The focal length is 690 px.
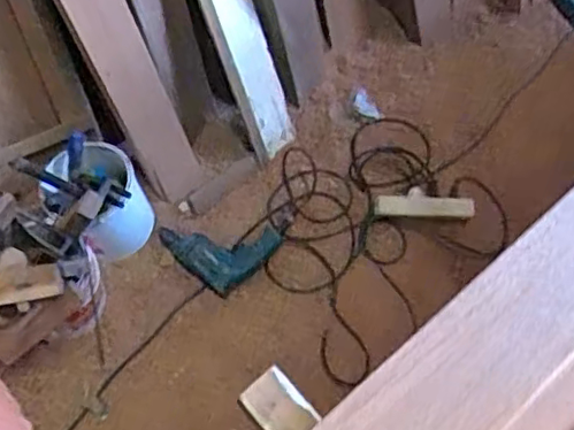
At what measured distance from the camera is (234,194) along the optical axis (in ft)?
4.996

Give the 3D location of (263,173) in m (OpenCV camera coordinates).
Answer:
(-0.052, -0.095, 1.551)

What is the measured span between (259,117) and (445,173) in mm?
435

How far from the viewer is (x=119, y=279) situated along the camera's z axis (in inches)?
56.78

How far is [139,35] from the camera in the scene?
1.329 m

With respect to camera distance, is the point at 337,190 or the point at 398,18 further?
the point at 398,18

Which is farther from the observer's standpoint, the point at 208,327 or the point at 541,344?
the point at 208,327

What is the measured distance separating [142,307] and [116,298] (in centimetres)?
5.8

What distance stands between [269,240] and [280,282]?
9.5cm

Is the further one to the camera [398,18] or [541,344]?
[398,18]

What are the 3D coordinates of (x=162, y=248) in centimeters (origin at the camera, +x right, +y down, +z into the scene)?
(-26.5, 7.2, 146.1)

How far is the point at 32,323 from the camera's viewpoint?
1.153 metres

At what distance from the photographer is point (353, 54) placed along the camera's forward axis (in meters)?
1.720

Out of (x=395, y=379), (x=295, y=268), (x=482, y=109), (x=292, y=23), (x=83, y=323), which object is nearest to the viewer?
(x=395, y=379)

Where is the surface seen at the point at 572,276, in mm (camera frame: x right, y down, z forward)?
(249, 54, 609)

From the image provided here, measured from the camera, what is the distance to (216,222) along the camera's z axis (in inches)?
58.83

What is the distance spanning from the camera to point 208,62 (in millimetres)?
1501

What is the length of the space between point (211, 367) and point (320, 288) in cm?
27.9

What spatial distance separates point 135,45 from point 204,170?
0.325 metres

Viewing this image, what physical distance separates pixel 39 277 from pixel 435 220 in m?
0.823

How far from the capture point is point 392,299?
1448 mm

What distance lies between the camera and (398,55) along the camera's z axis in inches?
67.90

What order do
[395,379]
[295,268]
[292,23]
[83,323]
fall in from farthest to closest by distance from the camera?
[292,23] → [295,268] → [83,323] → [395,379]
